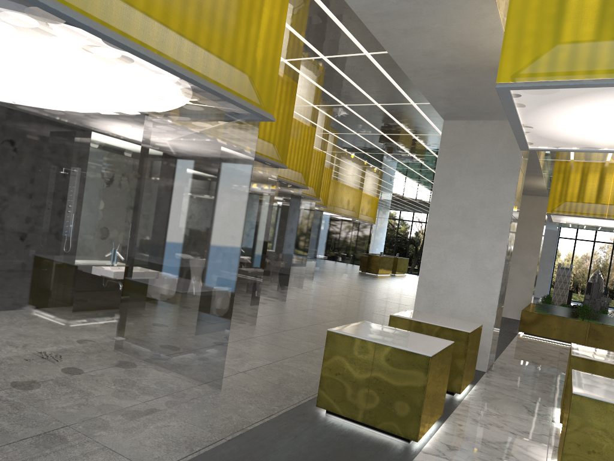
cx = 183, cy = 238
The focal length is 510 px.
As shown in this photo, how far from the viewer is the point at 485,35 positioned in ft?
22.7

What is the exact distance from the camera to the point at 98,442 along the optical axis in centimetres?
515

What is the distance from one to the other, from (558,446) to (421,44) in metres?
5.91

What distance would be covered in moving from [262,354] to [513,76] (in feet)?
20.3

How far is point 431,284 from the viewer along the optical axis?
1162 cm

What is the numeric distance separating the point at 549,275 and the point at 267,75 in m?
43.0

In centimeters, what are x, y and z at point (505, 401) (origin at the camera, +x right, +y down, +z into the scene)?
(553, 280, 878)

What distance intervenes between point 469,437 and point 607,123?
4.24 metres

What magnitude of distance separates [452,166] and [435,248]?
187 centimetres

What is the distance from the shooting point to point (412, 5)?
637 centimetres

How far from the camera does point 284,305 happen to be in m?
16.5

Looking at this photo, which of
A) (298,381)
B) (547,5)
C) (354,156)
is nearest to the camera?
(547,5)

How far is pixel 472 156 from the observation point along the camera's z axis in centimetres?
1125

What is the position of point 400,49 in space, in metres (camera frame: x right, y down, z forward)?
(3.34, -2.89, 7.83)

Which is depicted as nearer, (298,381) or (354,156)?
(298,381)

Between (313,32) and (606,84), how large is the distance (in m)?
5.07

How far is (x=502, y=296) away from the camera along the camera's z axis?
11435mm

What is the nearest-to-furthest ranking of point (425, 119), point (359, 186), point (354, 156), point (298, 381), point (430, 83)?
point (298, 381) < point (430, 83) < point (425, 119) < point (354, 156) < point (359, 186)

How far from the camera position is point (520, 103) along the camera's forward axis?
574 cm

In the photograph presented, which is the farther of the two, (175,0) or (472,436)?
(472,436)

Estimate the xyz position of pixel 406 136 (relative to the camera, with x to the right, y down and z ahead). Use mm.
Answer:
(7156, -3247, 16351)

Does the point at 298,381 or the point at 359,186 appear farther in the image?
the point at 359,186

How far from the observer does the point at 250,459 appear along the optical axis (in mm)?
5248
